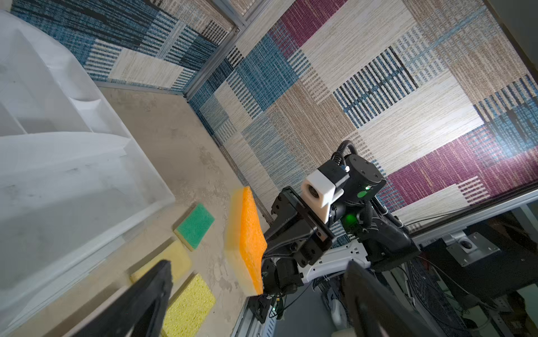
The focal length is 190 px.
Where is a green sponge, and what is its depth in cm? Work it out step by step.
Position in the image: (191, 229)
Endpoints: (186, 218), (204, 234)
Span in the image = √((204 − 186)² + (234 − 218)²) = 24 px
Actual span ≈ 6.7 cm
Distance = focal length × actual span ÷ span in the image = 190 × 6.7 ÷ 24 = 53.0 cm
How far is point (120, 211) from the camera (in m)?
0.216
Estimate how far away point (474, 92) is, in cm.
58.7
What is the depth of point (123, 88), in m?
0.605
